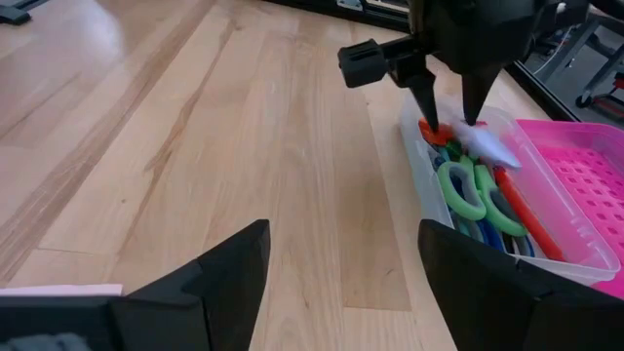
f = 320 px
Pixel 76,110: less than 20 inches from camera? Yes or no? Yes.
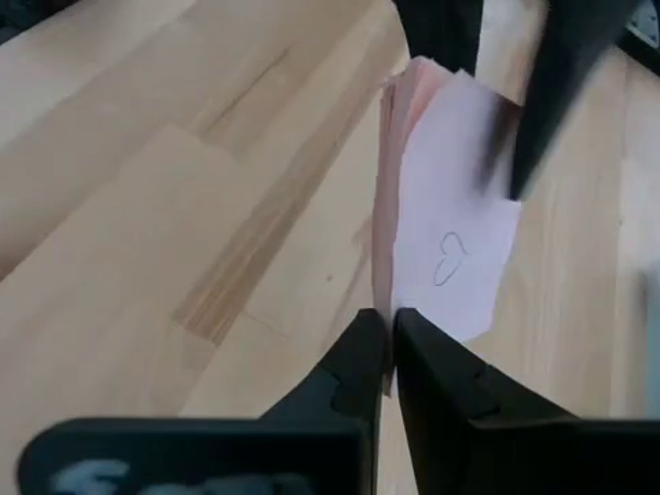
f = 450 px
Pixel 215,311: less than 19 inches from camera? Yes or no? Yes.
